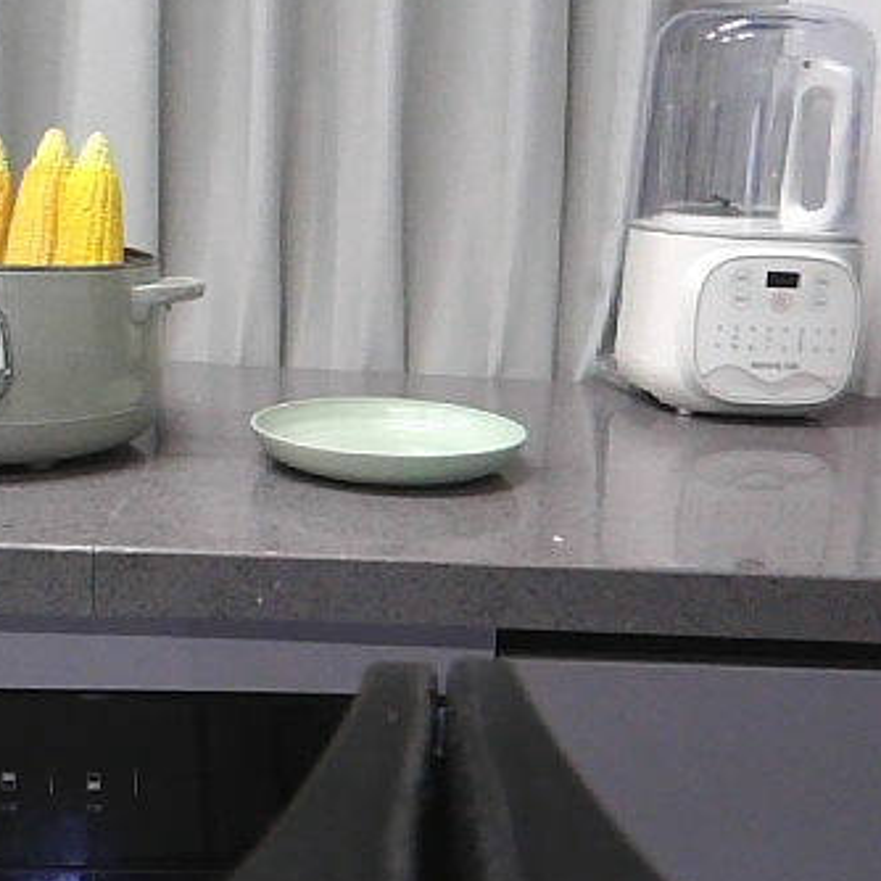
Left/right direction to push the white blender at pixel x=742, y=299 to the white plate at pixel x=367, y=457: left.
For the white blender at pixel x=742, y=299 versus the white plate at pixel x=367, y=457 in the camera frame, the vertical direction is up.
